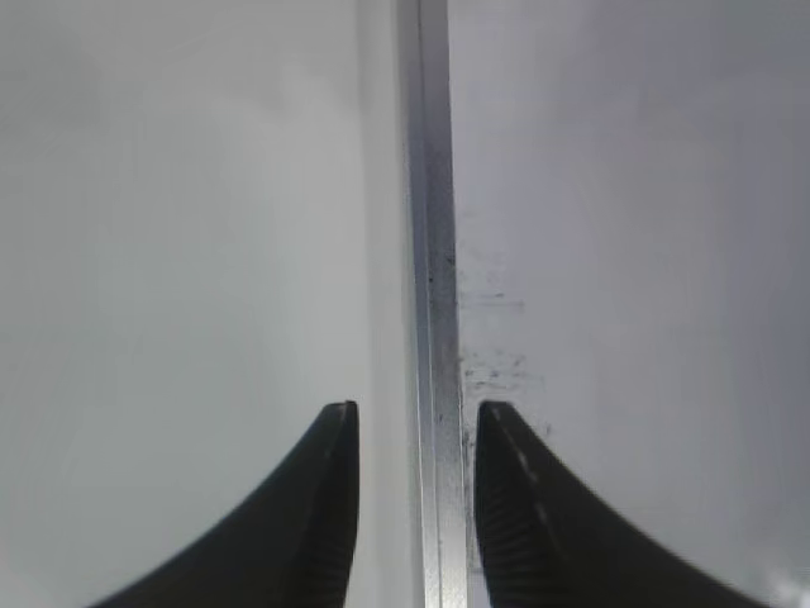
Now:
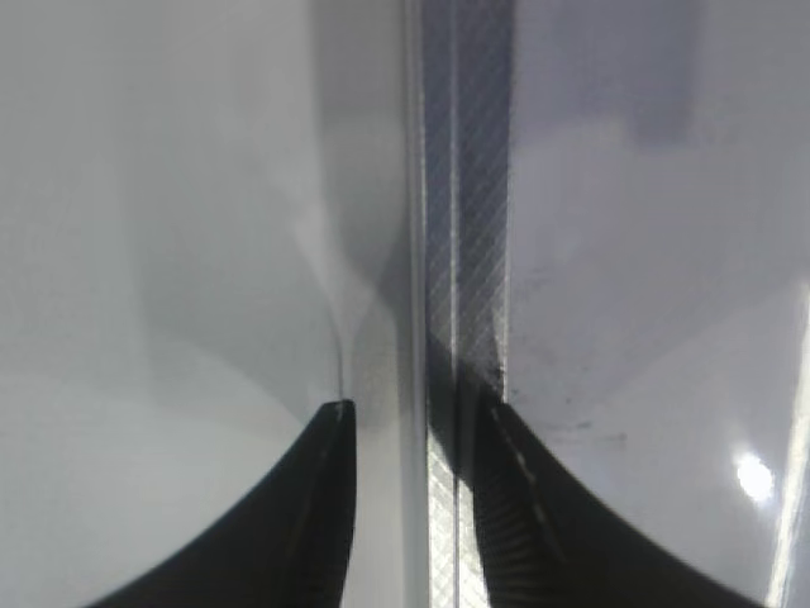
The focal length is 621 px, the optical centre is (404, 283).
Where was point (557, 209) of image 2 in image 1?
[488, 196]
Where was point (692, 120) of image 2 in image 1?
[557, 150]
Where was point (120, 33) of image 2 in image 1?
[270, 112]
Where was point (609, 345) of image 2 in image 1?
[525, 275]
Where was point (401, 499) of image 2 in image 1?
[408, 378]
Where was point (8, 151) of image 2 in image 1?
[212, 166]
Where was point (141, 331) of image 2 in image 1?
[265, 262]
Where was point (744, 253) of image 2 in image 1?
[599, 223]
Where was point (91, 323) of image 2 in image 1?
[241, 257]
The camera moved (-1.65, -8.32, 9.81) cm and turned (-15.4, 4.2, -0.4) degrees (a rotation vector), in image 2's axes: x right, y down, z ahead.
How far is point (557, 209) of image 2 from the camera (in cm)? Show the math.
Match in image 1: (488, 196)
Lens distortion: small
Without the rotation = (488, 196) rotated by (15.4, -4.2, 0.4) degrees = (448, 16)
Shift in y = 16 - 209 = -193 px
Pixels from centre = 16 - 283 = -267 px
Depth = (focal length * move down - pixels from centre * move ahead) / shift = (621 * (-8.32) - (-267) * 9.81) / (-193) = (-5166.72 - (-2619.27)) / (-193) = -2547.45 / (-193) = 13.2 cm
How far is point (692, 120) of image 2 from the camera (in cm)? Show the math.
Match in image 1: (557, 150)
Lens distortion: small
Without the rotation = (557, 150) rotated by (15.4, -4.2, 0.4) degrees = (524, -35)
Shift in x = 524 - 692 = -168 px
Pixels from centre = 524 - 404 = 120 px
Depth = (focal length * move right - pixels from centre * move ahead) / shift = (621 * (-1.65) - 120 * 9.81) / (-168) = (-1024.65 - 1177.2) / (-168) = -2201.85 / (-168) = 13.1 cm
